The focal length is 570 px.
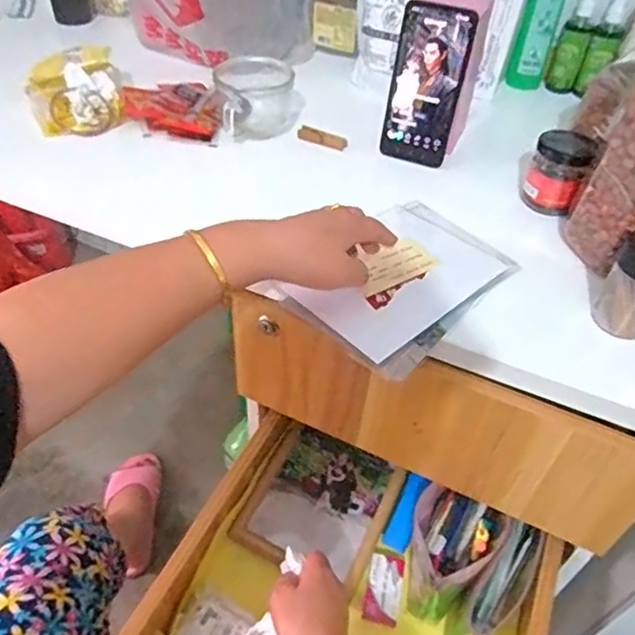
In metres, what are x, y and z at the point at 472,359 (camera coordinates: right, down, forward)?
(0.127, 0.034, 0.470)

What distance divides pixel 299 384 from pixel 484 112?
0.459m

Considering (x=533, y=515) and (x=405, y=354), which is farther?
(x=533, y=515)

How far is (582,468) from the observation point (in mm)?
473

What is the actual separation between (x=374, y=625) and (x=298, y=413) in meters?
0.236

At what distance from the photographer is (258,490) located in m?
0.669

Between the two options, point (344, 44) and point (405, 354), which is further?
point (344, 44)

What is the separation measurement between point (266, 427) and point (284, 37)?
1.780ft

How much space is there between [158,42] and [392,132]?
0.426m

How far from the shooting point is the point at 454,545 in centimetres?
62.4

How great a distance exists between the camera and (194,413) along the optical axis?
4.294 ft

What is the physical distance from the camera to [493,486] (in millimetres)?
543

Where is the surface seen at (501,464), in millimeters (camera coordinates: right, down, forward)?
(166, 133, 518)

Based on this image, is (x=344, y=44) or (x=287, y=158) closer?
(x=287, y=158)

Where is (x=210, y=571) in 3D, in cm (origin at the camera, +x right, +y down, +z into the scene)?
(-11.5, 27.3, 61.9)

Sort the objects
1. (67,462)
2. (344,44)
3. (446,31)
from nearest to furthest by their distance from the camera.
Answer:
(446,31) → (344,44) → (67,462)

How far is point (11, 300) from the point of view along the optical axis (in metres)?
0.328

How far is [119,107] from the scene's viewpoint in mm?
702

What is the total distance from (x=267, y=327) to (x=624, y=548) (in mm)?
419

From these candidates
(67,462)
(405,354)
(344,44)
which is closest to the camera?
(405,354)

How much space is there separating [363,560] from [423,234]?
0.367 m

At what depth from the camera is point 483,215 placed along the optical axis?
0.631 meters

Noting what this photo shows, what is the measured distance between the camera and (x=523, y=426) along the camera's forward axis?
18.75 inches
